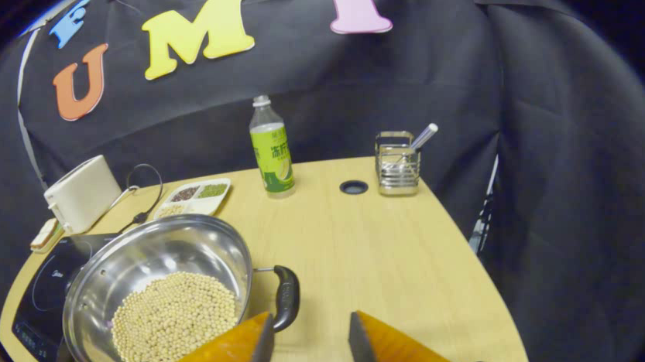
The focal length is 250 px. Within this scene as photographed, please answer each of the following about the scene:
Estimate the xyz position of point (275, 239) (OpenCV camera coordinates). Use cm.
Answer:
(-7.1, 9.8, 35.7)

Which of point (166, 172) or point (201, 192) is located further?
point (166, 172)

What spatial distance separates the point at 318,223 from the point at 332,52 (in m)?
0.528

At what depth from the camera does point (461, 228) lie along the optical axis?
0.857m

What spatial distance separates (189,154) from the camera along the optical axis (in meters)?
0.719

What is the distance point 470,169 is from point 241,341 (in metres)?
0.844

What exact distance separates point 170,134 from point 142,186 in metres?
0.267

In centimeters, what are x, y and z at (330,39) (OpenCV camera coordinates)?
(2.7, -44.7, 57.8)

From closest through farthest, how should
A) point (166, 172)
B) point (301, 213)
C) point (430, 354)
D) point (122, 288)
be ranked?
point (430, 354) → point (122, 288) → point (301, 213) → point (166, 172)

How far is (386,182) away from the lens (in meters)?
0.426

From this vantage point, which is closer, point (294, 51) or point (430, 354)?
point (430, 354)

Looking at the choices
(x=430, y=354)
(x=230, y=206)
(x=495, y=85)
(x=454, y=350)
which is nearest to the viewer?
(x=430, y=354)

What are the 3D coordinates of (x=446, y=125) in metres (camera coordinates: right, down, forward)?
(0.371, -0.204, 0.674)

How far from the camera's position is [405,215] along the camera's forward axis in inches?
14.70

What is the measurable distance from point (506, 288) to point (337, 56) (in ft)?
3.224

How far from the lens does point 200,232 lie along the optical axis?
0.942 ft

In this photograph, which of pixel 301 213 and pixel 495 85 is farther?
pixel 495 85

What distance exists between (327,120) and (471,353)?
0.674 meters

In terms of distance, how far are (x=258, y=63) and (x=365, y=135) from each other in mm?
386

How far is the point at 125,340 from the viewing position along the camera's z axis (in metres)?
0.156

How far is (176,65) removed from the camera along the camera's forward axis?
0.590 m

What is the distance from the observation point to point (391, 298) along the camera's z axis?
9.12 inches

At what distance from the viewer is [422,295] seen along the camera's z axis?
8.91 inches
